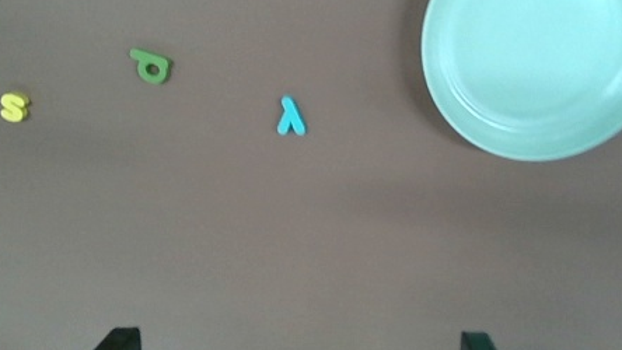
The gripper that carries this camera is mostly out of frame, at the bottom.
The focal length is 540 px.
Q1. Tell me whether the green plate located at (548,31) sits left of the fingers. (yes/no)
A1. No.

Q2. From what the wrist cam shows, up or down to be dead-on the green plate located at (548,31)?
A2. up

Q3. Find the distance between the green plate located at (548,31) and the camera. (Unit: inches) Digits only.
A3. 17.3

